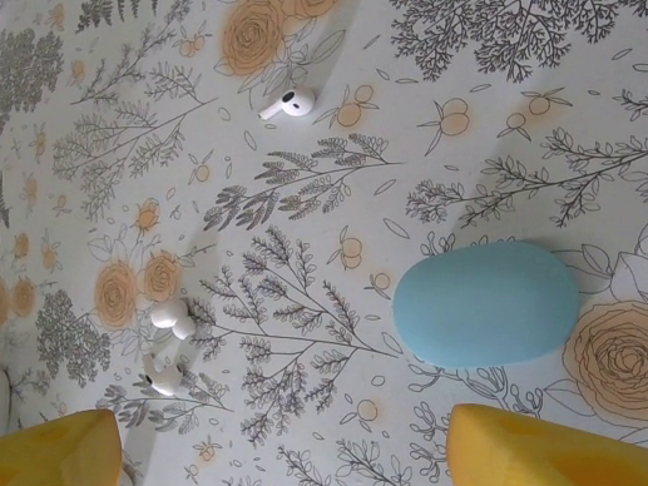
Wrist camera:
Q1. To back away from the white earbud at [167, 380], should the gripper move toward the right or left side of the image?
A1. Right

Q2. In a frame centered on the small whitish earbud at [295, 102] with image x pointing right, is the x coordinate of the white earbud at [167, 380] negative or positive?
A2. Negative

